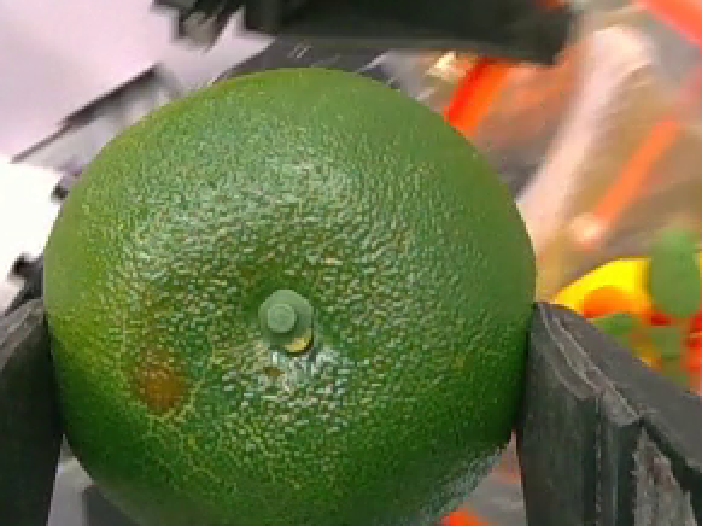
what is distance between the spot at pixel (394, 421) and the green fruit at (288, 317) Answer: About 0.7 inches.
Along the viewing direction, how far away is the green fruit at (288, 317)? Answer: About 4.6 inches.
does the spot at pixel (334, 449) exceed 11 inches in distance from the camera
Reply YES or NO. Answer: NO.
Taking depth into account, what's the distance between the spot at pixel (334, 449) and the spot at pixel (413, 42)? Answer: About 6.3 inches.
